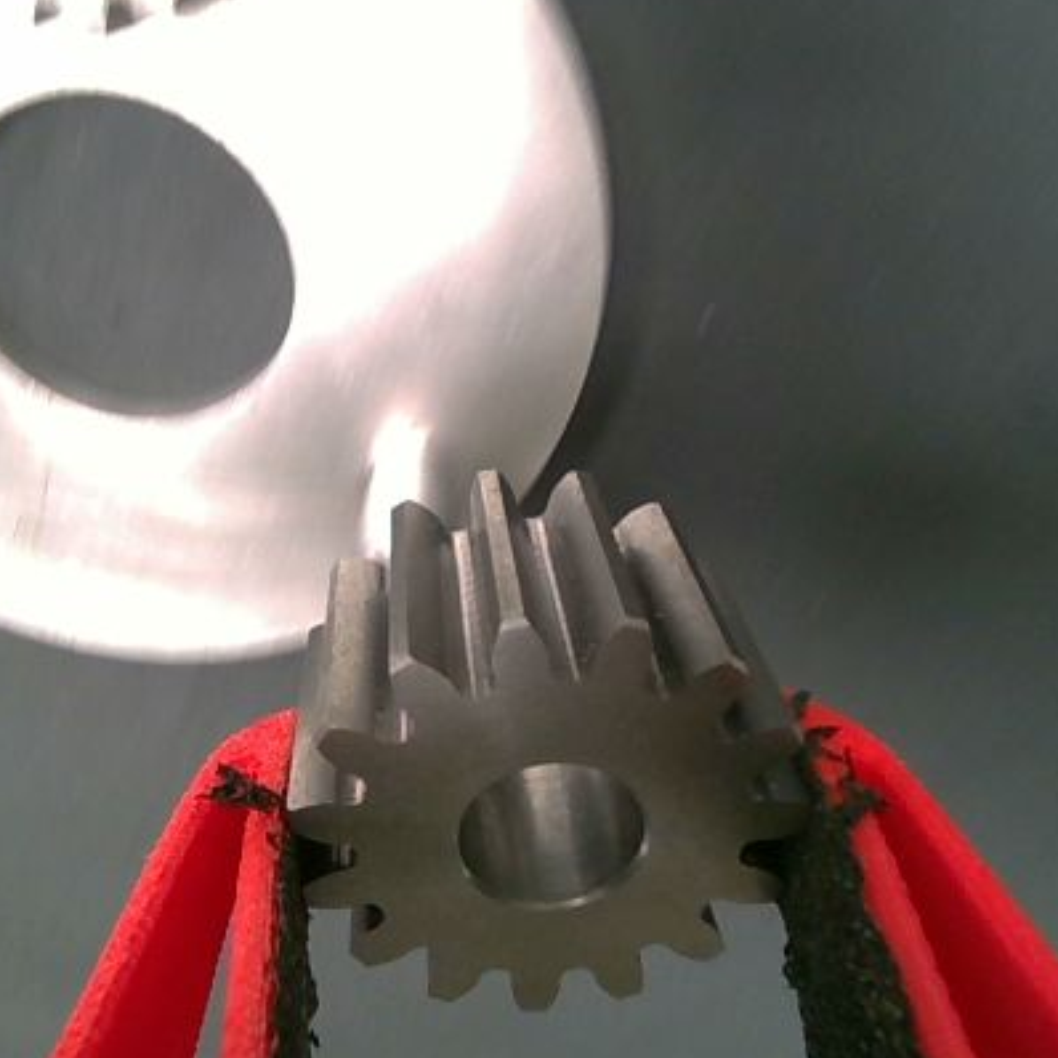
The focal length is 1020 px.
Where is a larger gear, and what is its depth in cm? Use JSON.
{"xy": [631, 758], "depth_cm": 7.8}
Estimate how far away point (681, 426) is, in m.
0.160
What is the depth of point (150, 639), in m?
0.173
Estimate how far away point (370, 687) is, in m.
0.081
